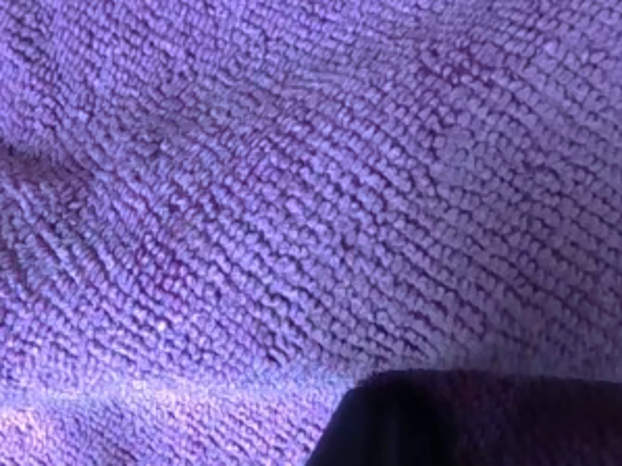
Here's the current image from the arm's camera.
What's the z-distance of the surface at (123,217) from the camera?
100 mm
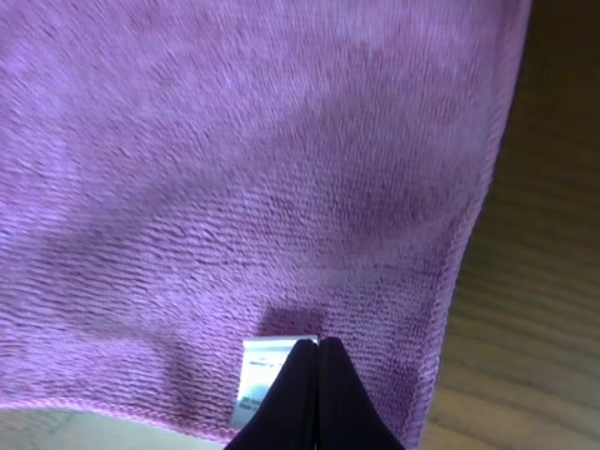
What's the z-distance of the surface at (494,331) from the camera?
124 mm
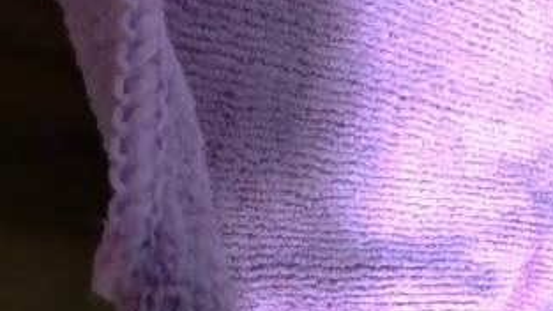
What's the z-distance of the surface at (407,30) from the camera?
117 mm
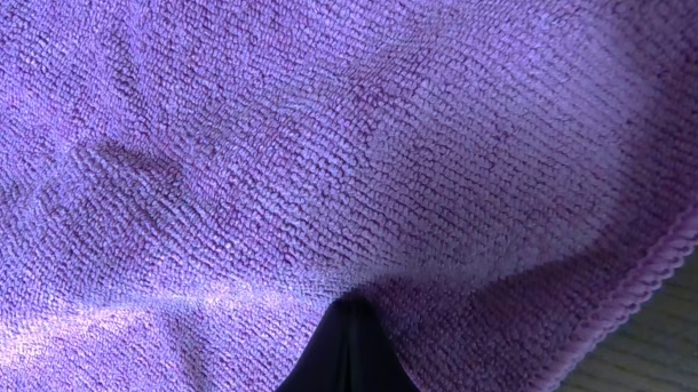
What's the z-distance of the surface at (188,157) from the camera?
98 mm
